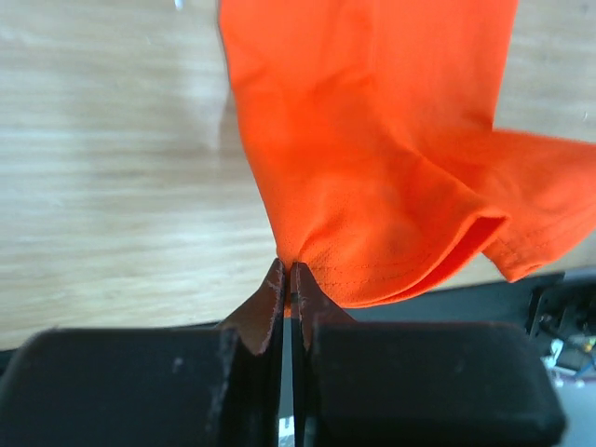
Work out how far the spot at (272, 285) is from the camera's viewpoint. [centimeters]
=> 11.5 cm.
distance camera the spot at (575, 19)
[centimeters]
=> 29.8 cm.
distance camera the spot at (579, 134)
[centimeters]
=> 33.9 cm.
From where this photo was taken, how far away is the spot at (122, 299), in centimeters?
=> 24.9 cm.
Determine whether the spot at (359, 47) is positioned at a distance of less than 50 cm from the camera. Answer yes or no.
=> Yes.
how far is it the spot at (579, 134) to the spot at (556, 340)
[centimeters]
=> 23.3 cm.
